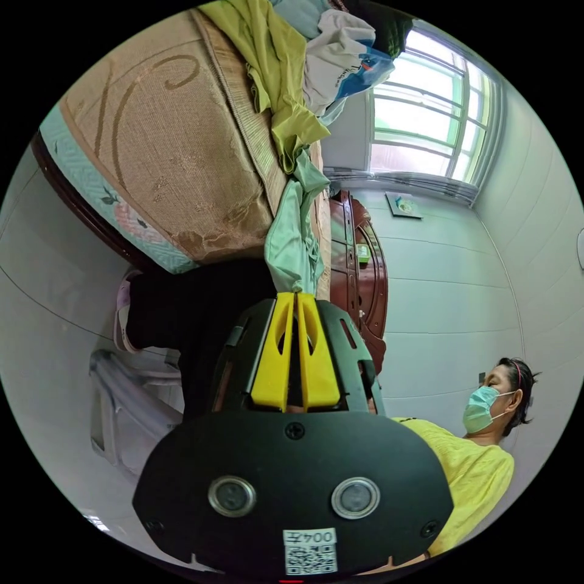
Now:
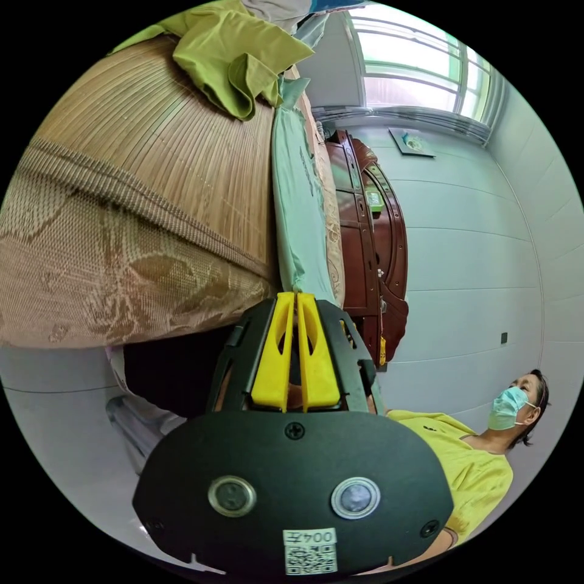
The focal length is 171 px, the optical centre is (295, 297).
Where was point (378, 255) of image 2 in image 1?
[361, 298]
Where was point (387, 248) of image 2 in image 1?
[369, 293]
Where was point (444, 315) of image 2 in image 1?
[423, 358]
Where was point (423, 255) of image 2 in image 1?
[403, 303]
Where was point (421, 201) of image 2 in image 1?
[404, 256]
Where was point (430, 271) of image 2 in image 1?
[409, 318]
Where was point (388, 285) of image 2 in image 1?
[368, 324]
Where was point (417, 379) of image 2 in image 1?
[395, 420]
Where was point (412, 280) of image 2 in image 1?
[392, 325]
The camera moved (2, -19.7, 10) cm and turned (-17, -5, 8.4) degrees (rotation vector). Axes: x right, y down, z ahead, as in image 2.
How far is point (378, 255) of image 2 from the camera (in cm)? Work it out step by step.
In image 1: (361, 298)
Lens distortion: too large to triangulate
Depth ≈ 156.2 cm
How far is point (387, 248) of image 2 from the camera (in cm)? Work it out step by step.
In image 1: (369, 293)
Lens distortion: too large to triangulate
Depth ≈ 159.1 cm
